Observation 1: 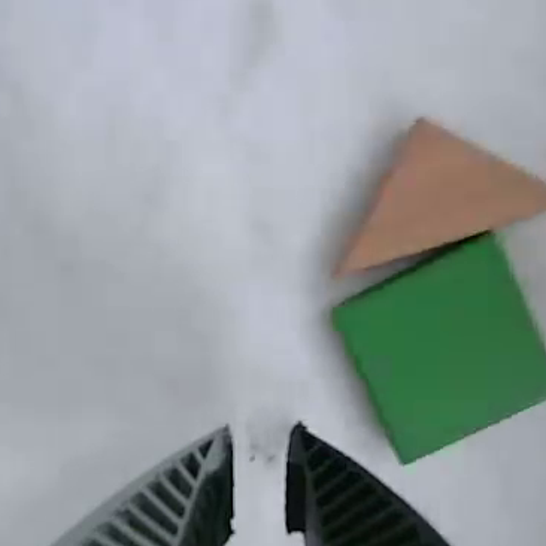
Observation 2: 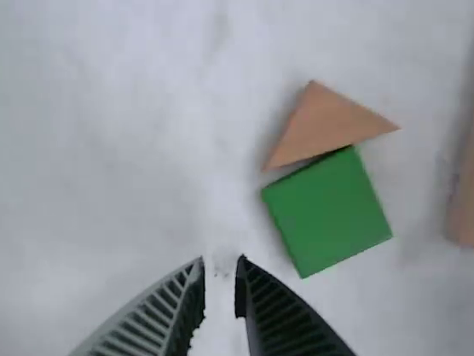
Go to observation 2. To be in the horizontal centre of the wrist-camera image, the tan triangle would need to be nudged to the left.
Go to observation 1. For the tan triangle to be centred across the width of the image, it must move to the left.
